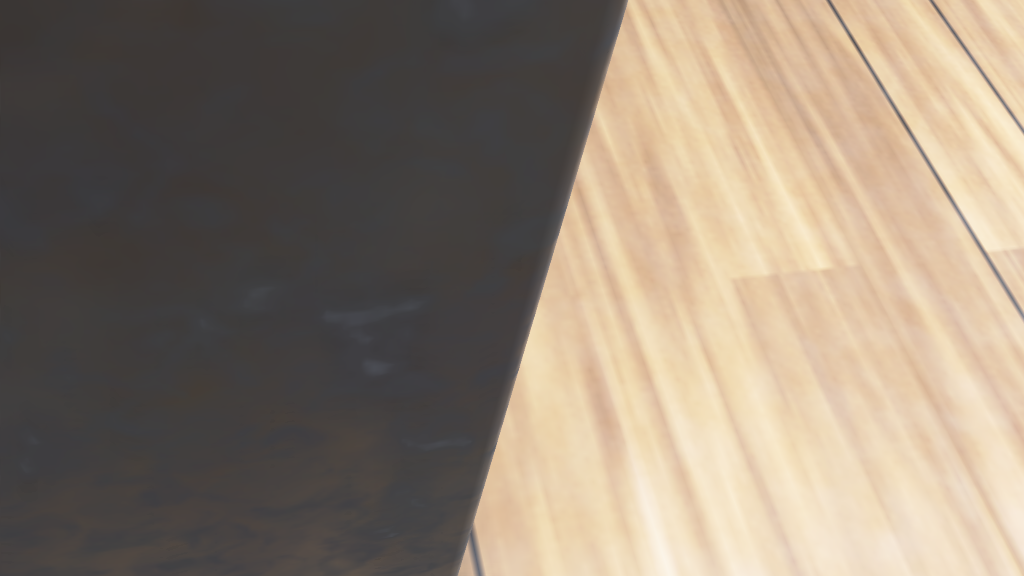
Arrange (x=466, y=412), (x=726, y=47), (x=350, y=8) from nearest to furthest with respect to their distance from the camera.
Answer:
(x=350, y=8) → (x=466, y=412) → (x=726, y=47)

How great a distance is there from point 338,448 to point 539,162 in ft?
0.64

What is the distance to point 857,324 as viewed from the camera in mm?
868

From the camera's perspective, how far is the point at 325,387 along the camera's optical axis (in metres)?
0.39

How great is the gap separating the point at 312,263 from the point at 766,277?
25.24 inches

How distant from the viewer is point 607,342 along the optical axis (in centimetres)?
81.7

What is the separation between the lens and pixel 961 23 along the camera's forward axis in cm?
116.4

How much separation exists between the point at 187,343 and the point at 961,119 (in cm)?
96.5

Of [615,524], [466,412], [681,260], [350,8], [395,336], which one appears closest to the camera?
[350,8]

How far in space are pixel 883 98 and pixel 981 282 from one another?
0.25 metres

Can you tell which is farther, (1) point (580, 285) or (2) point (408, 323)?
(1) point (580, 285)

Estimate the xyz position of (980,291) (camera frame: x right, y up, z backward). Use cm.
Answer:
(44.7, -0.3, -91.3)

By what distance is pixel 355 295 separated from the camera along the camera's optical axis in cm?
34.0

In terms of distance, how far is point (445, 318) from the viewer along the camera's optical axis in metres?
0.36

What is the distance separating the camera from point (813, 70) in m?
1.07

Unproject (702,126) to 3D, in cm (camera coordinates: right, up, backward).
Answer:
(19.7, 16.7, -99.0)

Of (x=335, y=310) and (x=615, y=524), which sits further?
(x=615, y=524)

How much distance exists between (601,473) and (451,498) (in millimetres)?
254

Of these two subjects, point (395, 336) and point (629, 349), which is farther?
point (629, 349)

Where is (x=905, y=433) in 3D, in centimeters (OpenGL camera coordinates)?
(33.2, -12.3, -80.7)

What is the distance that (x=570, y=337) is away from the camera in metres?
0.81

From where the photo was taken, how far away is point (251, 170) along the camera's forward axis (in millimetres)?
277

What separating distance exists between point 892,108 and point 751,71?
160 millimetres
